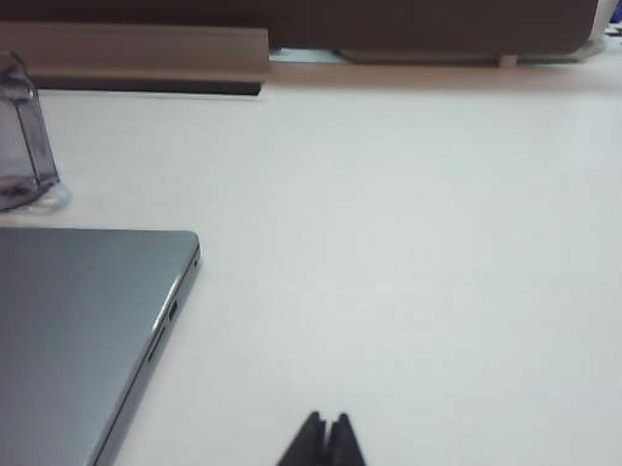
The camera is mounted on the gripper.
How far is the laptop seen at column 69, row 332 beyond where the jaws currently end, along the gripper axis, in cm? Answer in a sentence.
The gripper's remaining advance to be level with the laptop seen at column 69, row 332 is 14.5 cm.
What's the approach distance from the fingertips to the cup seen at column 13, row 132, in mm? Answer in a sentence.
The remaining forward travel before the fingers are even with the cup seen at column 13, row 132 is 301 mm.
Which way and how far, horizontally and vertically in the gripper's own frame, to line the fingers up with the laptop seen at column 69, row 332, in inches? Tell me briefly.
You'd move 6.0 in to the left and 4.5 in down.
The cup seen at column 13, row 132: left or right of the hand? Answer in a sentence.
The side of the gripper that the cup seen at column 13, row 132 is on is the left.
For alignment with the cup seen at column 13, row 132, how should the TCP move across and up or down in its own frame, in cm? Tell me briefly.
You'd move 25.8 cm to the left and 7.0 cm down.
